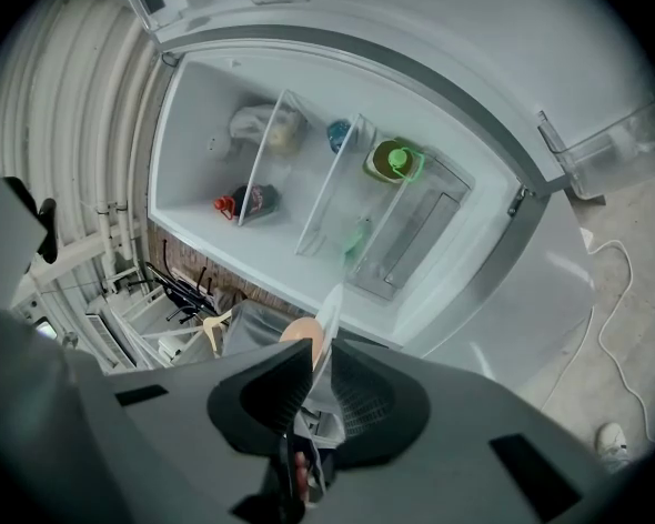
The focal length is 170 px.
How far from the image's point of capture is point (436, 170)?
0.292m

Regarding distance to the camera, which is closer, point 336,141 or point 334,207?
point 336,141

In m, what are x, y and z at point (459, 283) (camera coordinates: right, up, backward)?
(0.255, -0.042, -0.279)

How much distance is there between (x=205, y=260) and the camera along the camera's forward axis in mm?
1151

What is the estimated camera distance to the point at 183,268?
121.2 centimetres

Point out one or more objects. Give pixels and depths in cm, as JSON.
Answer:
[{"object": "green bottle", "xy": [394, 160], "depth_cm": 28.0}]

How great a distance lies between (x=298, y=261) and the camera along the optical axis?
18.03 inches

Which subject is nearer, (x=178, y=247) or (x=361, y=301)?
(x=361, y=301)

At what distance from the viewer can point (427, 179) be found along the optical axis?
0.304 m

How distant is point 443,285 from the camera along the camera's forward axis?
0.291 metres

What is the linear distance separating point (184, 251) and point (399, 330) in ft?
5.241

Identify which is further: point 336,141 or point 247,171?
point 247,171

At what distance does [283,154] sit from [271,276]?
1.575 feet

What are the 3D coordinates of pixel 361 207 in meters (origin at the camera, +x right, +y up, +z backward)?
(0.137, 0.221, -0.652)

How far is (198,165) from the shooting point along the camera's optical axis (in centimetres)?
39.3

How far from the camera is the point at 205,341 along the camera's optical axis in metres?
1.019

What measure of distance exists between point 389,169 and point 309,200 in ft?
1.329

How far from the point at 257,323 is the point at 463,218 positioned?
686 millimetres
